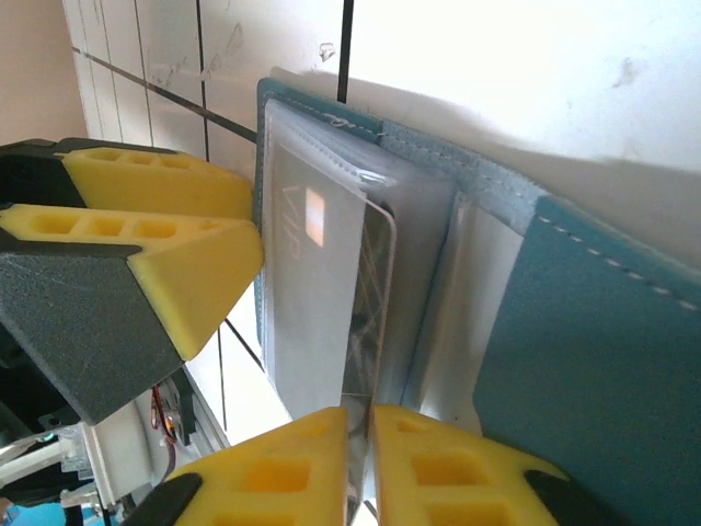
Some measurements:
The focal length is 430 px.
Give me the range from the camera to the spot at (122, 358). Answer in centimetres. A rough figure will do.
Depth: 11 centimeters.
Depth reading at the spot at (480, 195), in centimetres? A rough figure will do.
Approximately 8 centimeters.
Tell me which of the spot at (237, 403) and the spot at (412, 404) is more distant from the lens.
The farther one is the spot at (237, 403).
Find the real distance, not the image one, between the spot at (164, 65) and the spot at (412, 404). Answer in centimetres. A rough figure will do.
About 21 centimeters, straight-line.
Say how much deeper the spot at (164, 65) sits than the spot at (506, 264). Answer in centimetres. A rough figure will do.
The spot at (164, 65) is farther by 14 centimeters.
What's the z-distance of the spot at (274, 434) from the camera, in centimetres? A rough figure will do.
The camera is 8 centimeters from the spot at (274, 434).
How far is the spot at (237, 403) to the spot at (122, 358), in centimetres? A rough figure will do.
It's about 14 centimeters.
